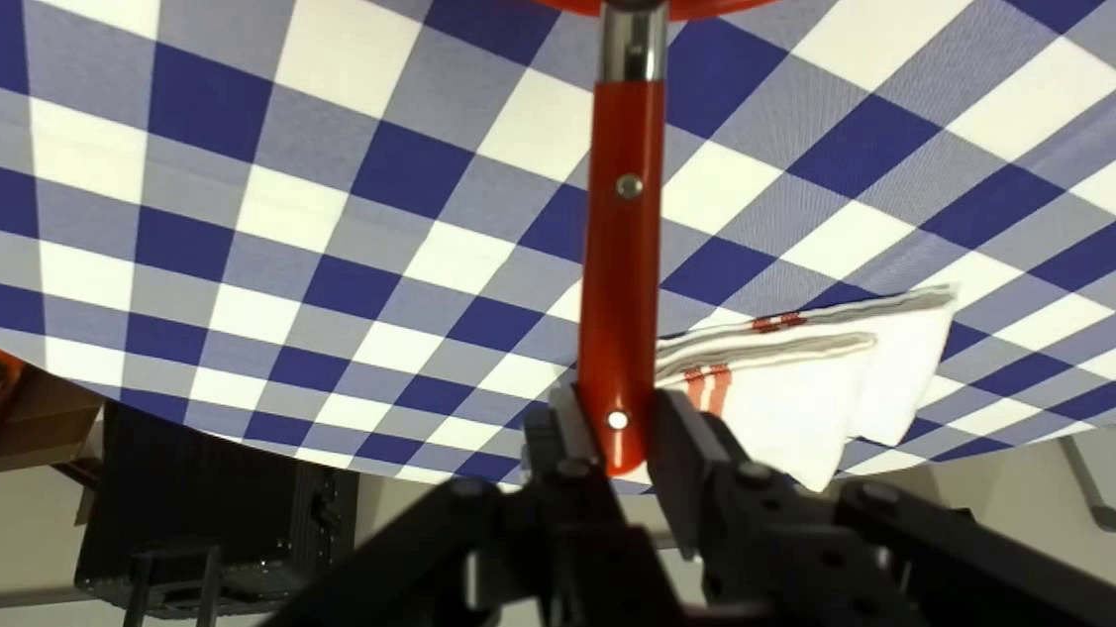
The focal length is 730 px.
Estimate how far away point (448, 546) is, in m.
0.10
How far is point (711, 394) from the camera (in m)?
0.40
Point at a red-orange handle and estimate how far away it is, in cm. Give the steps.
Location: (625, 159)
Edge pixels: (584, 275), (658, 279)
Size in the image = √((658 − 584)² + (279 − 275)²) = 74 px
Physical size ≈ 1.6 cm
Depth = focal length × physical size / size in the image = 730 × 1.6 / 74 = 15.8 cm
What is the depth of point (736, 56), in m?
0.25
